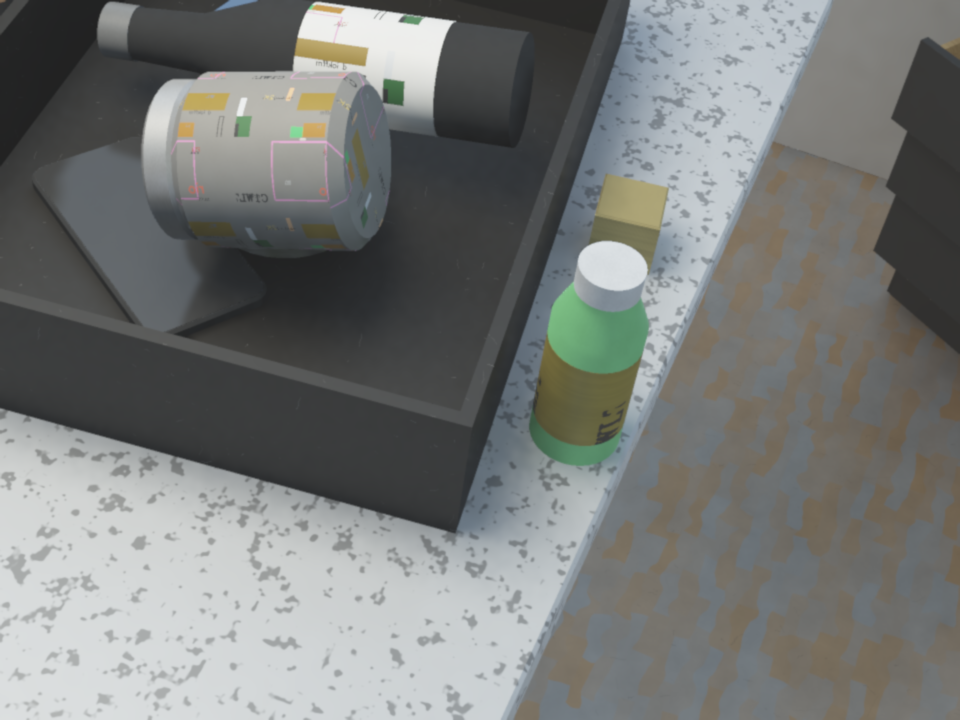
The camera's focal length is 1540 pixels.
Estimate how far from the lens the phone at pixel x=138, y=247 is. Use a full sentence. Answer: From the lens, the phone at pixel x=138, y=247 is about 77.8 cm away.
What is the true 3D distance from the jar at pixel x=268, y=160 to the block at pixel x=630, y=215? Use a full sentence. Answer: Taking depth into account, the jar at pixel x=268, y=160 and the block at pixel x=630, y=215 are 20.7 cm apart.
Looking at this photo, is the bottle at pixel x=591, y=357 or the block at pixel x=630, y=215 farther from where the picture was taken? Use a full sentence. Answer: Between the bottle at pixel x=591, y=357 and the block at pixel x=630, y=215, the object deeper in the scene is the block.
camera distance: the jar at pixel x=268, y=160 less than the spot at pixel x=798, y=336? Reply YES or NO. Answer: YES
